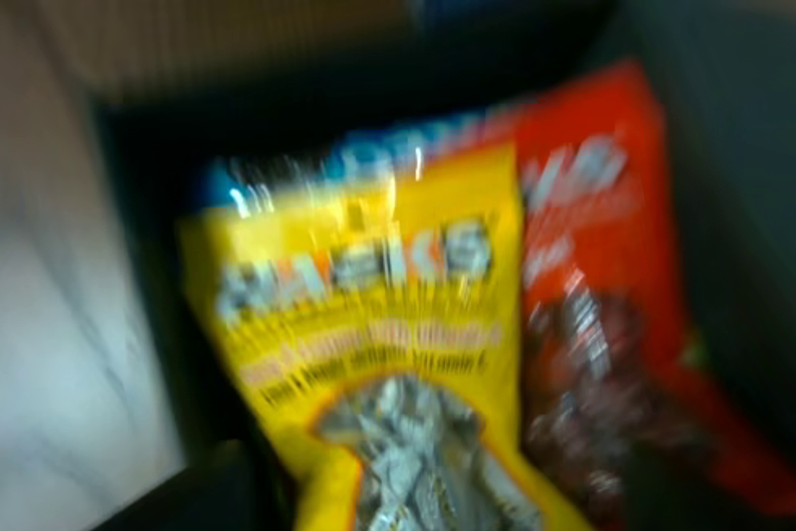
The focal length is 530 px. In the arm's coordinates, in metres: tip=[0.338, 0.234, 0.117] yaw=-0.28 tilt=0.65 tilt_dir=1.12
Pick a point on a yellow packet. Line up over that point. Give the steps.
Yellow packet: pixel (353, 288)
Where the gripper would land: (400, 448)
Gap right in the image ~ -0.016 m
Gap up in the image ~ 0.048 m
Image right, in the arm's axes = (cos(yaw), sin(yaw)) = (cos(-0.28), sin(-0.28)) = (0.961, -0.276)
Image up, in the arm's axes = (-sin(yaw), cos(yaw)) = (0.276, 0.961)
Move = gap right * image right + gap up * image up = -0.016 * (0.961, -0.276) + 0.048 * (0.276, 0.961) = (-0.002, 0.051) m
New position = tip + move = (0.338, 0.234) + (-0.002, 0.051) = (0.336, 0.285) m
Length of the move = sqrt((-0.002)**2 + 0.051**2) = 0.051 m
Lined up before moving (within 0.02 m)? 0.051 >= 0.02, so no
